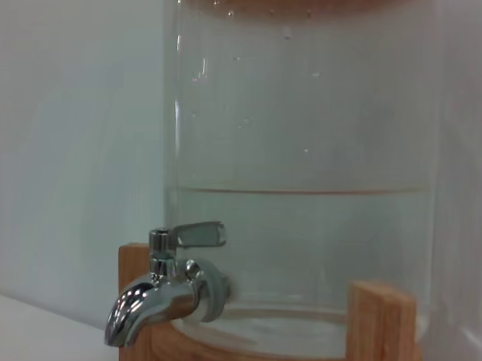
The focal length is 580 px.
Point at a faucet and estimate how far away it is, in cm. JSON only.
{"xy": [183, 287], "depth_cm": 28.2}
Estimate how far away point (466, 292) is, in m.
0.392
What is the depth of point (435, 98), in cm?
39.3
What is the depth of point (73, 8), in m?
0.656
